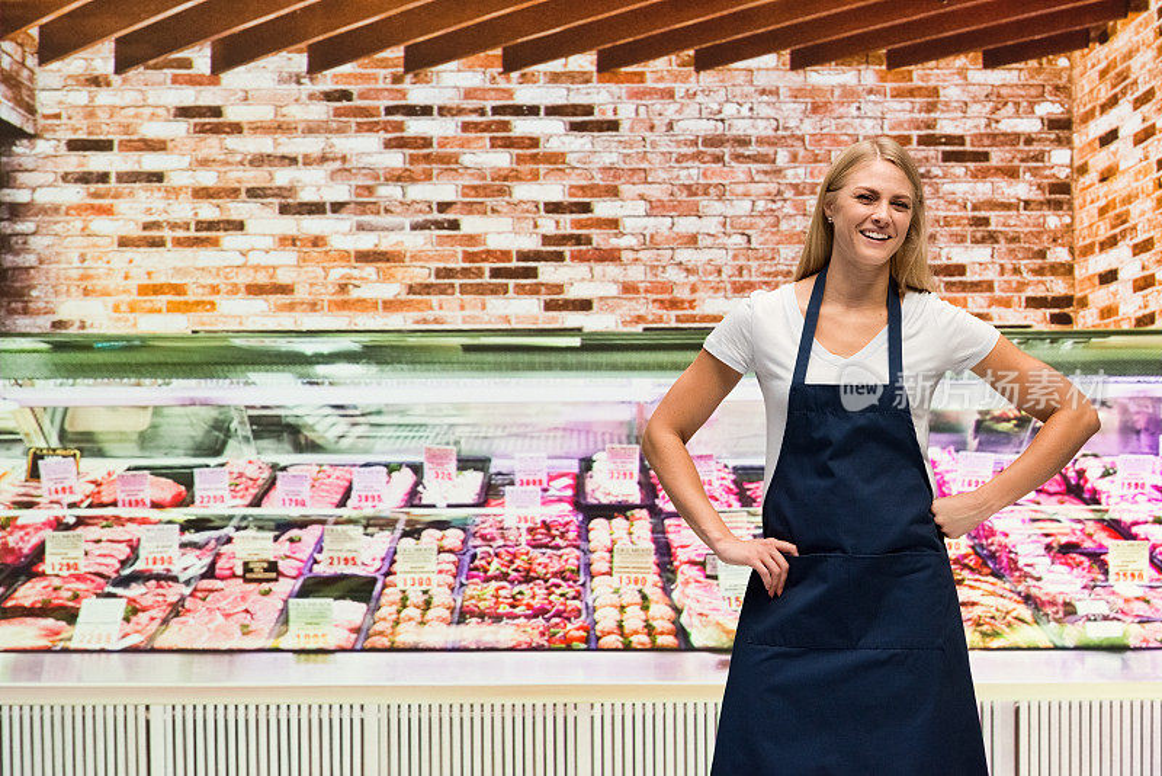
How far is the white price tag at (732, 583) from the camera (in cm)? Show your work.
Endpoints: (734, 565), (734, 610)
Real size ≈ 12.5 cm
Size in pixels = 610 − 565 = 45 px
Focal length ≈ 1070 px
Depth = focal length × real size ÷ size in pixels = 1070 × 12.5 ÷ 45 = 297.2 cm
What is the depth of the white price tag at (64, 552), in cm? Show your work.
Endpoints: (64, 530), (64, 575)
Real size ≈ 12.5 cm
Size in pixels = 575 − 530 = 45 px
Depth = focal length × real size ÷ size in pixels = 1070 × 12.5 ÷ 45 = 297.2 cm
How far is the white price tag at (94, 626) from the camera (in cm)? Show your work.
Endpoints: (70, 647), (125, 599)
Real size ≈ 19.9 cm
Size in pixels = √((125 − 70)² + (647 − 599)²) = 73 px
Depth = focal length × real size ÷ size in pixels = 1070 × 19.9 ÷ 73 = 291.7 cm
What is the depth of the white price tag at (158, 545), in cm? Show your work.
Endpoints: (159, 524), (158, 572)
Real size ≈ 13.6 cm
Size in pixels = √((159 − 158)² + (572 − 524)²) = 48 px
Depth = focal length × real size ÷ size in pixels = 1070 × 13.6 ÷ 48 = 303.2 cm
